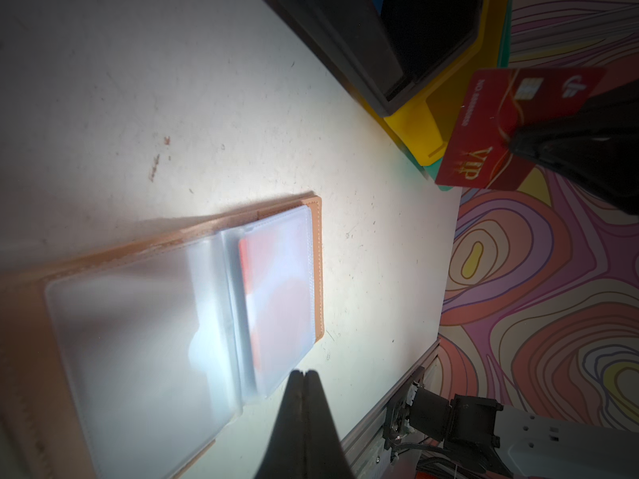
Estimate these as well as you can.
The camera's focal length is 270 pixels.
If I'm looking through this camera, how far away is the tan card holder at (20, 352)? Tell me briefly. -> Estimated at 71mm.
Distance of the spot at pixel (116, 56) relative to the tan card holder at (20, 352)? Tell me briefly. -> My estimate is 89mm.
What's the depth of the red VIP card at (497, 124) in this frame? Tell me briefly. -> Depth: 163mm.
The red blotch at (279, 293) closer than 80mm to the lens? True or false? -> false
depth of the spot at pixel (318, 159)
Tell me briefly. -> 182mm from the camera.
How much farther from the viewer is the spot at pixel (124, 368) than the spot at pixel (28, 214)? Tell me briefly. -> Just about 22mm.
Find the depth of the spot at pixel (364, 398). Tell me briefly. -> Its depth is about 333mm.
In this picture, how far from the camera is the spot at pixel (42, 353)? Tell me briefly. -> Looks like 75mm.
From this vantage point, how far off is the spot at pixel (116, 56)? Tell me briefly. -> Roughly 82mm.
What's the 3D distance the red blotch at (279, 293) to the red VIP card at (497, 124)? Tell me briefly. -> 156mm
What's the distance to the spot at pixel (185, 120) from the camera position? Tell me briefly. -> Around 104mm.
